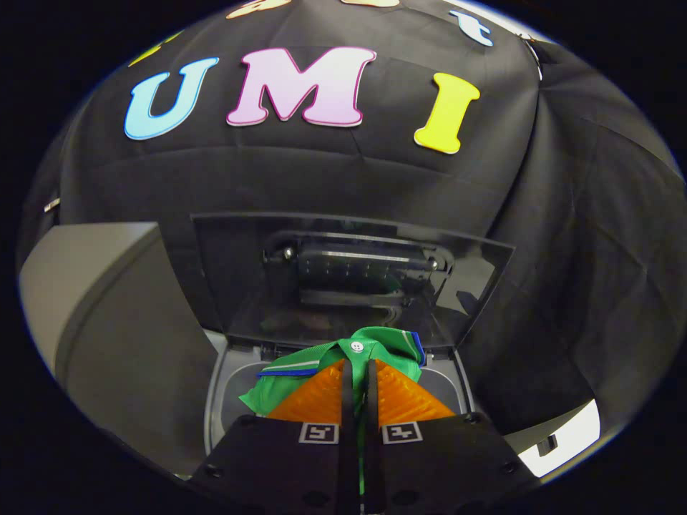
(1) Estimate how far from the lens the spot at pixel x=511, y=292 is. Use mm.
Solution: about 674mm
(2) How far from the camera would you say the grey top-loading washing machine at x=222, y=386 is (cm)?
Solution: about 29cm
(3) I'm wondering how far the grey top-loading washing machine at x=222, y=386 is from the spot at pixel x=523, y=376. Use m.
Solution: about 0.92m
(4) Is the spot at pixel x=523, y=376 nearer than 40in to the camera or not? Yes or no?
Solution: yes
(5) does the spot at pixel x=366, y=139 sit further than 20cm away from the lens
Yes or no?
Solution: yes
